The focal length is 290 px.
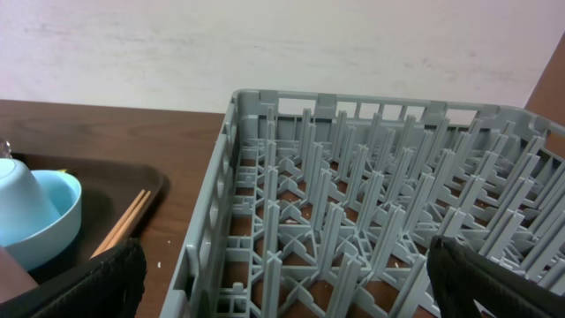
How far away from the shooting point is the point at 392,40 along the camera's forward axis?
53.1 centimetres

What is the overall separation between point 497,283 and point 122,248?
99 millimetres

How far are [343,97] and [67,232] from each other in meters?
0.383

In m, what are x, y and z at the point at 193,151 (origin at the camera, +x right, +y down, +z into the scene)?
(-0.141, -0.010, 0.469)

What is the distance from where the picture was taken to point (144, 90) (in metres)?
0.586

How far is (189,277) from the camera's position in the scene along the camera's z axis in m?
0.177

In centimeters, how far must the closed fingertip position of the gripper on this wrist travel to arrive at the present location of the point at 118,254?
4.9

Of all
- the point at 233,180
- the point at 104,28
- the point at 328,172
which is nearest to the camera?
the point at 328,172

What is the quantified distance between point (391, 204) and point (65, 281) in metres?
0.354

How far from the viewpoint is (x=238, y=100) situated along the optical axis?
16.65 inches

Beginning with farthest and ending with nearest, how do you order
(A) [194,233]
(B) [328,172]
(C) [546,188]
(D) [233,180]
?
(C) [546,188]
(D) [233,180]
(B) [328,172]
(A) [194,233]

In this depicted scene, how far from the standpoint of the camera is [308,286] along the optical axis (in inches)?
10.44

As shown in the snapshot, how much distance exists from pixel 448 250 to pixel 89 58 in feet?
2.197

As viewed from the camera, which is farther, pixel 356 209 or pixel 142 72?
pixel 142 72

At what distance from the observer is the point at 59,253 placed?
27.7 cm

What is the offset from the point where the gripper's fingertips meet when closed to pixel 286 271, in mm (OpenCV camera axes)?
(6, 73, 176)

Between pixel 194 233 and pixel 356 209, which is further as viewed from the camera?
pixel 356 209

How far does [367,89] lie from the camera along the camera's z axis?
0.579 meters

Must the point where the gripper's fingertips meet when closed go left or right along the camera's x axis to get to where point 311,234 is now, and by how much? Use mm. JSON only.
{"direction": "right", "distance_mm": 34}

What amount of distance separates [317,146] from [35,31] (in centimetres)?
58.2

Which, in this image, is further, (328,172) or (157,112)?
(157,112)

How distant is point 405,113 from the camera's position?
48.9cm

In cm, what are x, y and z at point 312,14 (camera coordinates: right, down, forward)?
(5.9, -25.6, 51.0)

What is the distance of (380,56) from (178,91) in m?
0.407

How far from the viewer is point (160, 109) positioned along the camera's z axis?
0.599 metres

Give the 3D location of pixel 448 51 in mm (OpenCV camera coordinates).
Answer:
(320, -202, 540)

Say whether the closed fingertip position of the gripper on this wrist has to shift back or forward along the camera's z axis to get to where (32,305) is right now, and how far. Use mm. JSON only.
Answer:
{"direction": "back", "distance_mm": 36}
